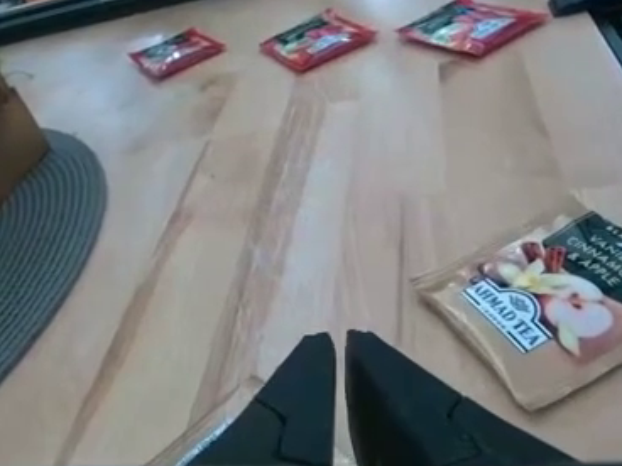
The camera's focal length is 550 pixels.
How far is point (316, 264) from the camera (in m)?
0.230
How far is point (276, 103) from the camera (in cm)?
35.0
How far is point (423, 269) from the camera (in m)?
0.213
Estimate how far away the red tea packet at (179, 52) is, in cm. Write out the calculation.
Real size ≈ 6.6 cm
Edge pixels: (140, 68), (212, 39)
Size in the image = √((212 − 140)² + (68 − 39)²) = 78 px
Depth = focal length × real size ÷ size in the image = 550 × 6.6 ÷ 78 = 46.5 cm
